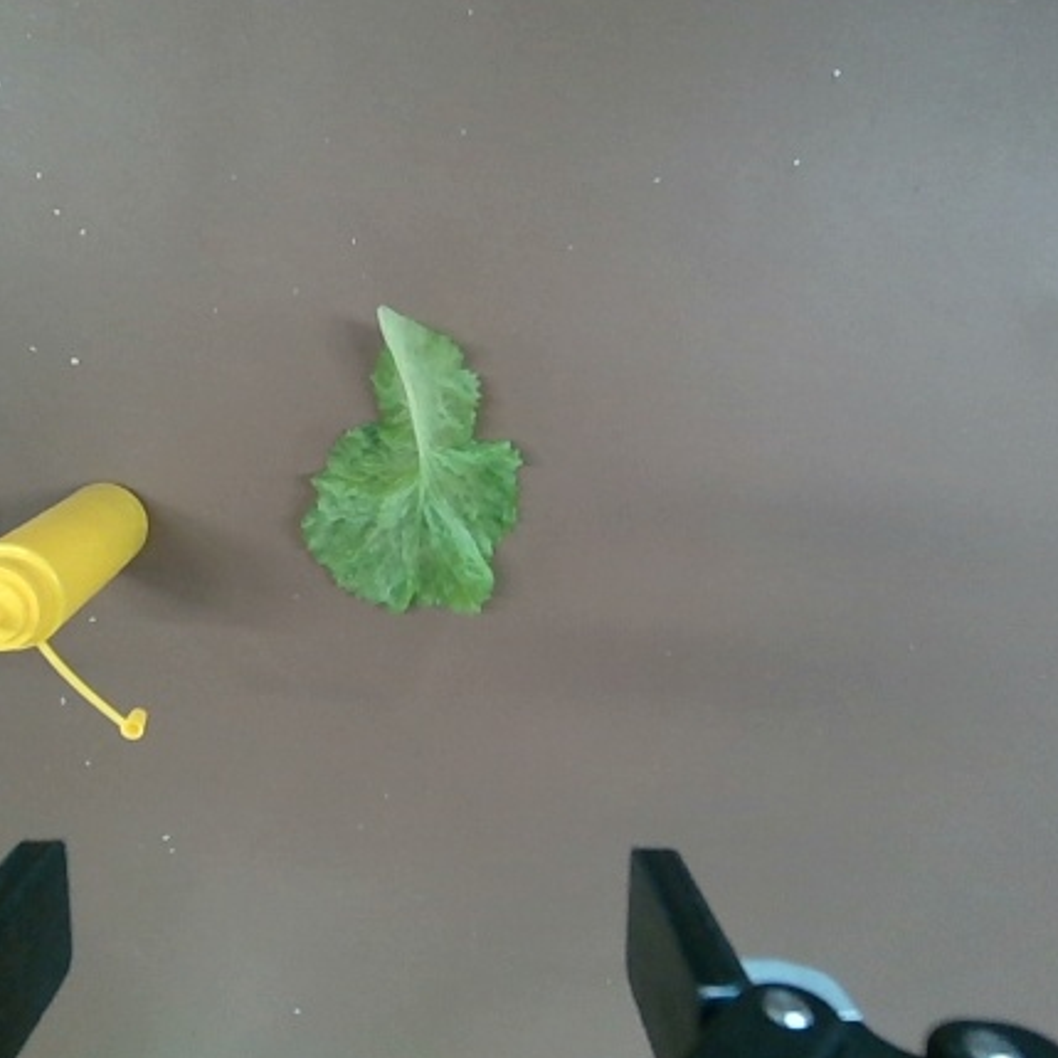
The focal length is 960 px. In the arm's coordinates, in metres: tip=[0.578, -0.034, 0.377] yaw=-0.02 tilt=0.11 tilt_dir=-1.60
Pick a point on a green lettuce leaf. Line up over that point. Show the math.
Green lettuce leaf: pixel (418, 499)
Where the gripper would land: (394, 479)
Gap right in the image ≈ 0.013 m
Gap up in the image ≈ -0.010 m
Image right, in the arm's axes = (cos(yaw), sin(yaw)) = (cos(-0.02), sin(-0.02)) = (1.000, -0.020)
Image up, in the arm's axes = (-sin(yaw), cos(yaw)) = (0.020, 1.000)
Move = gap right × image right + gap up × image up = 0.013 × (1.000, -0.020) + (-0.010) × (0.020, 1.000) = (0.013, -0.010) m
New position = tip + move = (0.578, -0.034) + (0.013, -0.010) = (0.591, -0.044) m
Length of the move = √(0.013² + (-0.010)²) = 0.016 m
Lined up already (within 0.02 m)? 0.016 < 0.02, so yes
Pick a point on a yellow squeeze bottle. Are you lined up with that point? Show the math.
Yellow squeeze bottle: pixel (28, 580)
Where the gripper would land: (394, 479)
Gap right in the image ≈ -0.150 m
Gap up in the image ≈ -0.017 m
Image right, in the arm's axes = (cos(yaw), sin(yaw)) = (cos(-0.02), sin(-0.02)) = (1.000, -0.020)
Image up, in the arm's axes = (-sin(yaw), cos(yaw)) = (0.020, 1.000)
Move = gap right × image right + gap up × image up = -0.150 × (1.000, -0.020) + (-0.017) × (0.020, 1.000) = (-0.150, -0.014) m
New position = tip + move = (0.578, -0.034) + (-0.150, -0.014) = (0.428, -0.048) m
Length of the move = √((-0.150)² + (-0.014)²) = 0.151 m
Lined up (within 0.02 m)? 0.151 ≥ 0.02, so no
